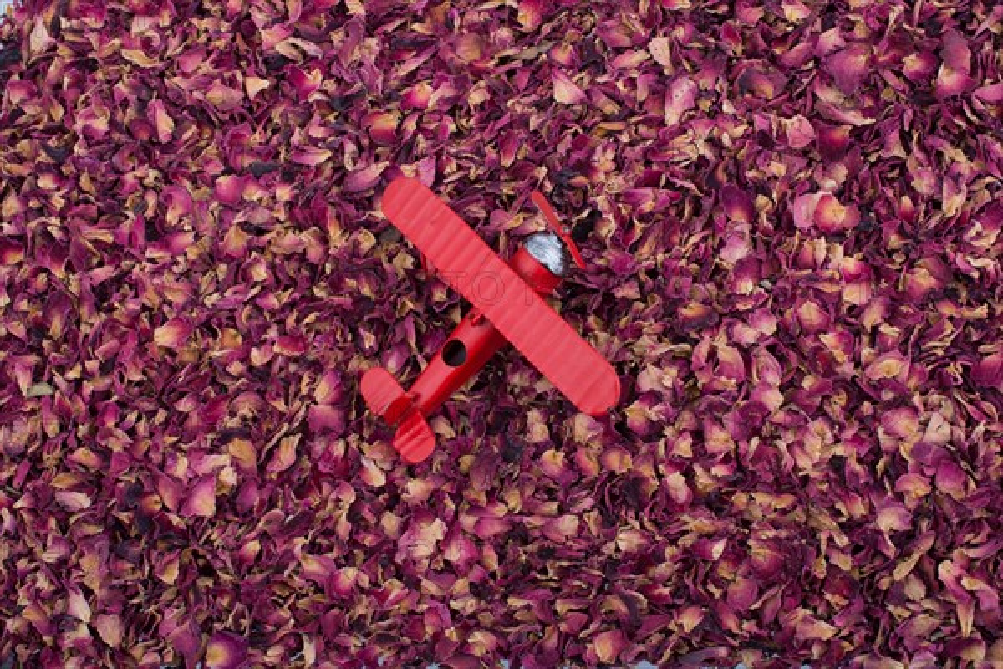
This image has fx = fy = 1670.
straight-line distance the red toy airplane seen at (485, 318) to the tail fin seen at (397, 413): 5.0 cm
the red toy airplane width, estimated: 10.4 cm
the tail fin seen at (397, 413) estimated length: 3.9 cm
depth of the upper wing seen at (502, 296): 61.0 cm
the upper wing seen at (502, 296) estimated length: 11.4 cm
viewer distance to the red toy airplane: 62.6 cm
